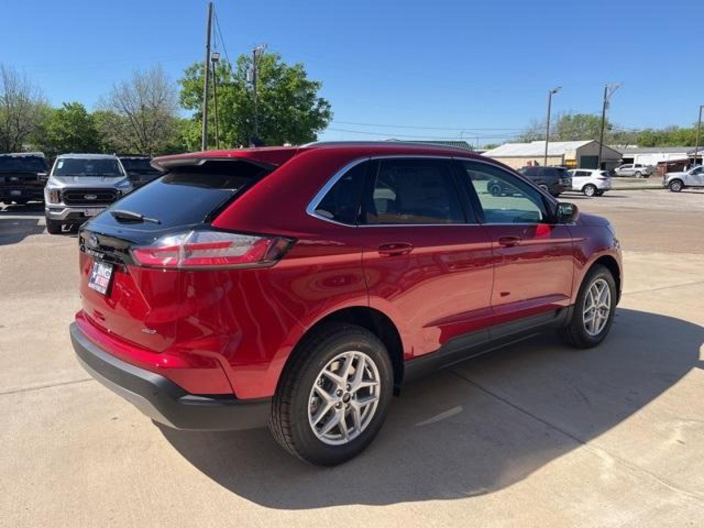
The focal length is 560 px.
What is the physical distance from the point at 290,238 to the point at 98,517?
5.18 ft

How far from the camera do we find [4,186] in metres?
17.6

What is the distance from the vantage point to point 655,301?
22.5ft

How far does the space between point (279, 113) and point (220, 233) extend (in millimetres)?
41588

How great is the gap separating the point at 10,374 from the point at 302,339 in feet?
9.23

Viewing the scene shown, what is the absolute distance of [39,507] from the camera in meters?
2.69

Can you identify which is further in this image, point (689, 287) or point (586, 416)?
point (689, 287)

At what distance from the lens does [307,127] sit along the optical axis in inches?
1710

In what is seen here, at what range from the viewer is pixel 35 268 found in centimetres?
844

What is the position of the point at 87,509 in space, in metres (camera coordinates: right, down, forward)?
(-1.26, 1.17, 2.67)

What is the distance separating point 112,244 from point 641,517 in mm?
2896

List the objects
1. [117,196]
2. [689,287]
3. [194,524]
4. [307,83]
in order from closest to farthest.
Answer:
[194,524] < [689,287] < [117,196] < [307,83]

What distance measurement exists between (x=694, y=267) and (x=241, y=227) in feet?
30.0

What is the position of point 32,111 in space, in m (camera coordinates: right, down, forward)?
(-26.03, -12.43, 45.59)

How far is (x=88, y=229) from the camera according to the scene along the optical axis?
3219 millimetres

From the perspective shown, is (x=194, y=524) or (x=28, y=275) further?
(x=28, y=275)

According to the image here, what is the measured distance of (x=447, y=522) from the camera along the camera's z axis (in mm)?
2604

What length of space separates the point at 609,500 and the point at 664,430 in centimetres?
100

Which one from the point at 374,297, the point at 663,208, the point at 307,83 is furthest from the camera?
the point at 307,83

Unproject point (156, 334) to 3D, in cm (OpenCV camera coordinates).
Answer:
(-91, 33, 262)

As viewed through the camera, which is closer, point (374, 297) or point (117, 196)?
point (374, 297)

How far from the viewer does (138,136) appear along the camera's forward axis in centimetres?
4697

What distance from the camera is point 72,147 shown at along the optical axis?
46.9 m
